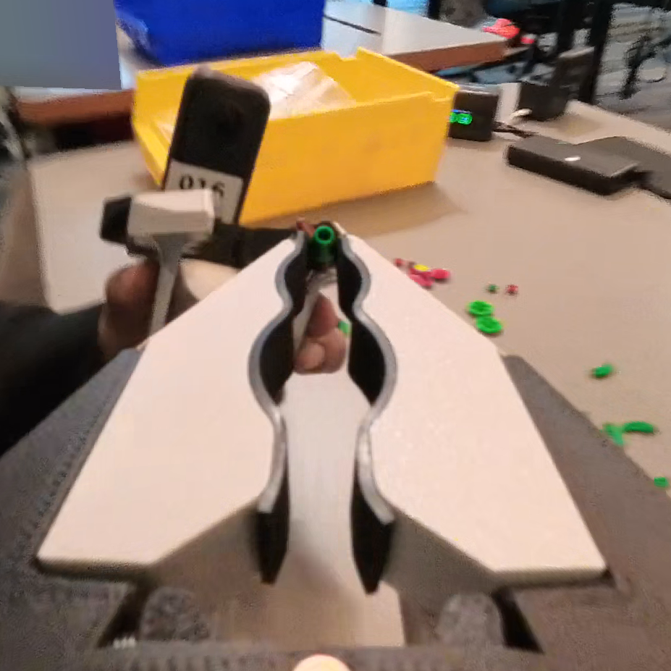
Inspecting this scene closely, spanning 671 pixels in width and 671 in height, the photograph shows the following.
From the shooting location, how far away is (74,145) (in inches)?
30.44

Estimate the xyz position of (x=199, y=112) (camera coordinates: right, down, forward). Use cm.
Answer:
(-7.0, -11.5, 28.7)

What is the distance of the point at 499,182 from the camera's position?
0.631m

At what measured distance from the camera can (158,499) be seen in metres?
0.072

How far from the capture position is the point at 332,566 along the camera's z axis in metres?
0.284

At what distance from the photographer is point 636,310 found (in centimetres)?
44.1

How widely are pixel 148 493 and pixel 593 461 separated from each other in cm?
5.7

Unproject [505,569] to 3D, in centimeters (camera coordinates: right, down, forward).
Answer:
(1.8, 2.5, 6.6)

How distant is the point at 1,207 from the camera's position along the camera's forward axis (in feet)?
5.844

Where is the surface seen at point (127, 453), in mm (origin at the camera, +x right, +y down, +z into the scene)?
(-28, 15, 78)

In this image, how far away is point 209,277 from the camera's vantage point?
0.715 ft

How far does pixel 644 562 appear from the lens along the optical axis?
0.221 ft

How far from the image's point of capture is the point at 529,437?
0.082 m
